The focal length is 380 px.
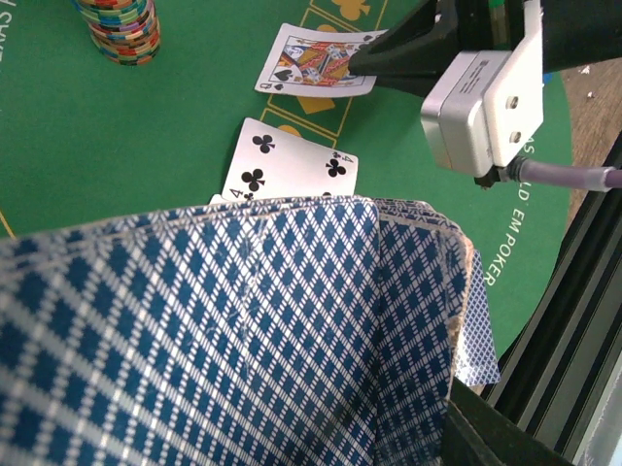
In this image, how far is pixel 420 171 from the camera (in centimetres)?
29.2

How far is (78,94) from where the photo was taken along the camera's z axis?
23.4 cm

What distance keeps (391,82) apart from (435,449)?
8.52 inches

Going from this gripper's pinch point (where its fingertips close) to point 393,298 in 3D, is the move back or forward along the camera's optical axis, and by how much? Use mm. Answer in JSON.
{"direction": "back", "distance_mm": 28}

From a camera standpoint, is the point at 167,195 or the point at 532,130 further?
the point at 167,195

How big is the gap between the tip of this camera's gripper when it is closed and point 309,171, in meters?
0.184

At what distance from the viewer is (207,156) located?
0.820ft

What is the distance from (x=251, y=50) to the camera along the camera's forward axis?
0.269m

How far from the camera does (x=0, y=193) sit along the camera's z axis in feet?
0.704

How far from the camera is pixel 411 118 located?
0.296 m

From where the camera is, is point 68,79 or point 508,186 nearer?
point 68,79

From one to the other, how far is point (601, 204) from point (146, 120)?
0.388m

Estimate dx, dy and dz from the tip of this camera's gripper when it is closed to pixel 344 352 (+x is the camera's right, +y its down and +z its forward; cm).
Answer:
(0.5, -1.4, -2.8)

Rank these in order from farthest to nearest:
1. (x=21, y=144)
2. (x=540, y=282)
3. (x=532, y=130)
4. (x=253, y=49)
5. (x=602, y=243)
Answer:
(x=602, y=243) > (x=540, y=282) > (x=253, y=49) > (x=21, y=144) > (x=532, y=130)

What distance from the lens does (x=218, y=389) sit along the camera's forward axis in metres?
0.050

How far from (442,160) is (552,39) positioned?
0.079m

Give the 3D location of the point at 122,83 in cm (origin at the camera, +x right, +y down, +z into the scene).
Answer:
(-12.3, -9.8, 24.2)

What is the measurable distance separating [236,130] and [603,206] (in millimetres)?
332

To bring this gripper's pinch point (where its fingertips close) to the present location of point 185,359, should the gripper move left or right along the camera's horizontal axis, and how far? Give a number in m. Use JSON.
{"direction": "left", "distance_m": 0.016}

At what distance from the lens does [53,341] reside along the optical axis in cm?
3.6

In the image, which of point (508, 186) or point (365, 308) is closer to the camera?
point (365, 308)

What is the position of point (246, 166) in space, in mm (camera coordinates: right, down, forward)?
(-45, -45, 248)

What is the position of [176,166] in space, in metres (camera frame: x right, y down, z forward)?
(-0.089, -0.045, 0.243)

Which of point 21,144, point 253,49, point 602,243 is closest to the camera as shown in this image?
point 21,144

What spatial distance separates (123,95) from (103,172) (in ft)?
0.171

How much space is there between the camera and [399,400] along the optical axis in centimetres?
6.8

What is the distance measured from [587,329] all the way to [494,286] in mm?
99
